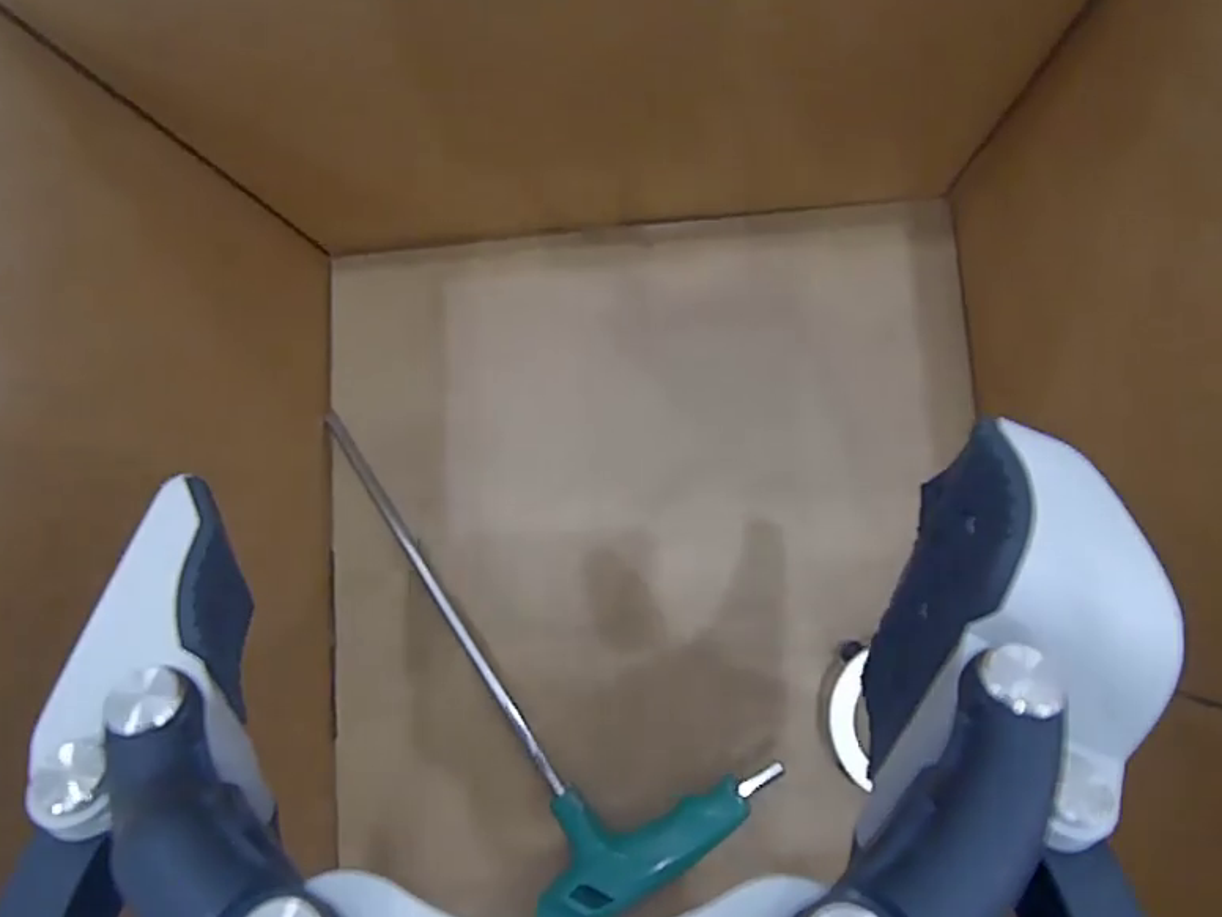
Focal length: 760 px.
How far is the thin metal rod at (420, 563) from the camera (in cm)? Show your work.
Physical span ≈ 15.2 cm
Opposite edges: (328, 413), (561, 795)
Apparent span = √((561 − 328)² + (795 − 413)²) = 447 px
Distance = focal length × physical span / apparent span = 760 × 15.2 / 447 = 25.8 cm
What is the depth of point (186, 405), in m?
0.20
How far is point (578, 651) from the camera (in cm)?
24.9
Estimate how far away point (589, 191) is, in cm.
23.8
